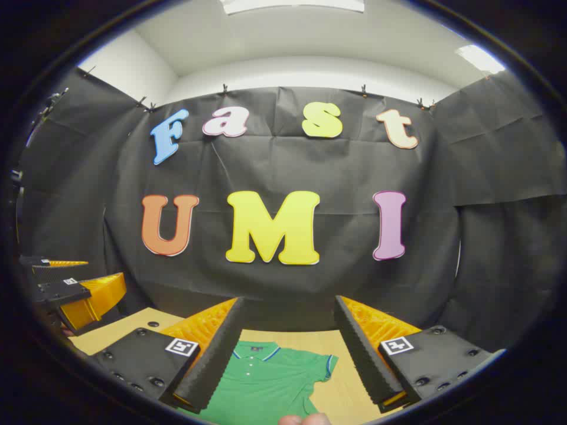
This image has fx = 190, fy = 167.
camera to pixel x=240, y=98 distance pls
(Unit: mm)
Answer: 872
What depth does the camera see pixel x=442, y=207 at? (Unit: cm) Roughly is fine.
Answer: 66
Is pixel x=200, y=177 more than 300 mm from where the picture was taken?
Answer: yes
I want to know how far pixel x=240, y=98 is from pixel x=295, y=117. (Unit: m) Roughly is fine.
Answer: 0.36
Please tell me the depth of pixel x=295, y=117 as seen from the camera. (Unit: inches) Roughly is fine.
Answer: 33
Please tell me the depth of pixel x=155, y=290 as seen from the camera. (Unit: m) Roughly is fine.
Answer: 0.65
